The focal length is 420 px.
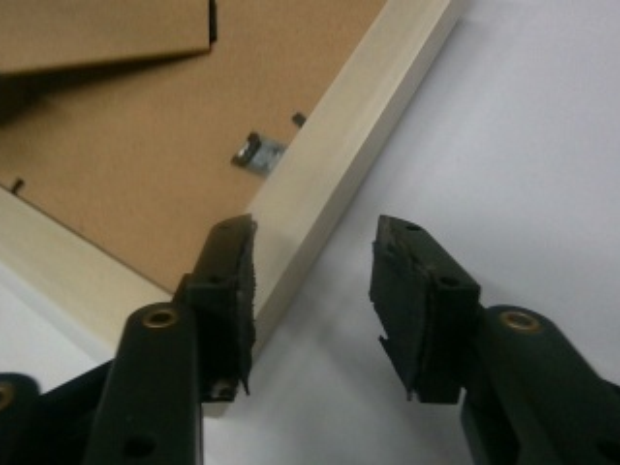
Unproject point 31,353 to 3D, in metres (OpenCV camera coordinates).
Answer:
(-0.100, 0.044, 0.142)

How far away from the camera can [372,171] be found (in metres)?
0.161

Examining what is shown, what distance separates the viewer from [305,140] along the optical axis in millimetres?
145

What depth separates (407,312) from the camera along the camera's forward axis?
8.2 centimetres

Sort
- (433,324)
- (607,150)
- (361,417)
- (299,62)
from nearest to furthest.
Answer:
(433,324) → (361,417) → (607,150) → (299,62)

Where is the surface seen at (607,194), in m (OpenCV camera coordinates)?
(0.096, -0.012, 0.144)

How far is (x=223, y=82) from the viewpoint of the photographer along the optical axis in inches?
7.07

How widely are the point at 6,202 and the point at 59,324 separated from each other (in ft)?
0.184

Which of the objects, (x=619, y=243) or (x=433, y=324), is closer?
(x=433, y=324)

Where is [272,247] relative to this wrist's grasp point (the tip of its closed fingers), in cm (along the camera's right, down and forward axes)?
(-0.9, -0.2, 0.5)

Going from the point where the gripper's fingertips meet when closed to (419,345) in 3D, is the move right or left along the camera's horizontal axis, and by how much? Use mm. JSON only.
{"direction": "right", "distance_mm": 21}

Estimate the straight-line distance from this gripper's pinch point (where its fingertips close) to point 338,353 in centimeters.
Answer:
3.6

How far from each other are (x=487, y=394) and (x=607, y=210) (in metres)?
0.105

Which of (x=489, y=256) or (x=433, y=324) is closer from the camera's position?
(x=433, y=324)

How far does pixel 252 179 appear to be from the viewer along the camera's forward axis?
15.4cm

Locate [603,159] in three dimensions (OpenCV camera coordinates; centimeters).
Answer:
(9.9, -2.5, 15.1)

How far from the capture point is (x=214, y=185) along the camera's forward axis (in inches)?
6.16

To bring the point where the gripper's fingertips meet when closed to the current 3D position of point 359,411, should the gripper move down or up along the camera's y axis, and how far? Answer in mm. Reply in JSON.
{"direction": "down", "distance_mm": 44}

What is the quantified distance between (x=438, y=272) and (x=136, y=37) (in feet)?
0.562

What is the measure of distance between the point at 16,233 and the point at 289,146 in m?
0.108

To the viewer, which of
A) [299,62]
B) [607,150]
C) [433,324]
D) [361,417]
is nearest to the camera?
[433,324]

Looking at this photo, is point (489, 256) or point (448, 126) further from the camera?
point (448, 126)

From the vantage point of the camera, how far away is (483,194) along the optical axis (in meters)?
0.150

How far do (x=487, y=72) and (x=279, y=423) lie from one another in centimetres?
15.6

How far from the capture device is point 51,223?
5.87 inches

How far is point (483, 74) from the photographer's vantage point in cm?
17.8
